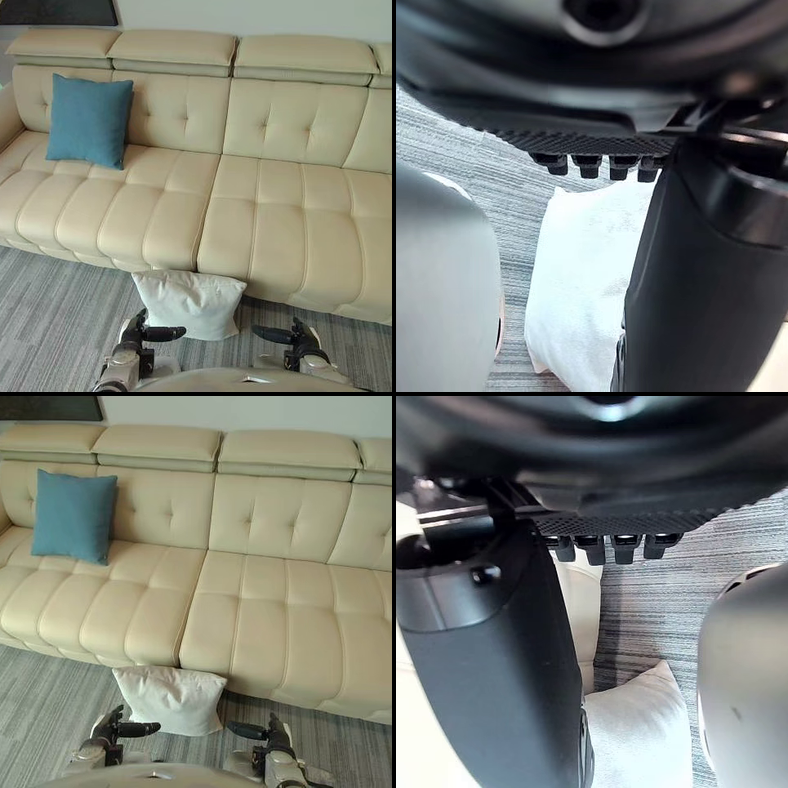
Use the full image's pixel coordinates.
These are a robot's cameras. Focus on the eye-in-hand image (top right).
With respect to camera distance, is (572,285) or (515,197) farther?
(515,197)

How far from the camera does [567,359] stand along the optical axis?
350 millimetres

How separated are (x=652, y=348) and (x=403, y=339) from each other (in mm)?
82

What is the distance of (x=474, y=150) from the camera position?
57.7 cm

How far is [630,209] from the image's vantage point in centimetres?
31.7

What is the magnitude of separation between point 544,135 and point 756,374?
87 mm

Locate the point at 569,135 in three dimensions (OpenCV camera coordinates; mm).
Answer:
(-7, -17, 73)

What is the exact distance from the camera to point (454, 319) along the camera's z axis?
0.104m

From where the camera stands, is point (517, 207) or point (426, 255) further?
point (517, 207)

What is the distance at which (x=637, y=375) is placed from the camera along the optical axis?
0.071m

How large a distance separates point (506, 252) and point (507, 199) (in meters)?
0.122

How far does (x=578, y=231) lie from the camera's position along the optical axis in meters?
0.387

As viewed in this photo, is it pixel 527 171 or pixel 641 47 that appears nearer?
pixel 641 47

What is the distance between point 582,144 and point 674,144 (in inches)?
1.17

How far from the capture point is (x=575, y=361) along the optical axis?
332 mm

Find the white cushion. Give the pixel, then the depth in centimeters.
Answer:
(576, 279), 36.0 centimeters

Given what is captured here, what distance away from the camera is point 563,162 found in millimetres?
119

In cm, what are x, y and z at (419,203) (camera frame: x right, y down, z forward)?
(-6.6, 0.3, 9.8)
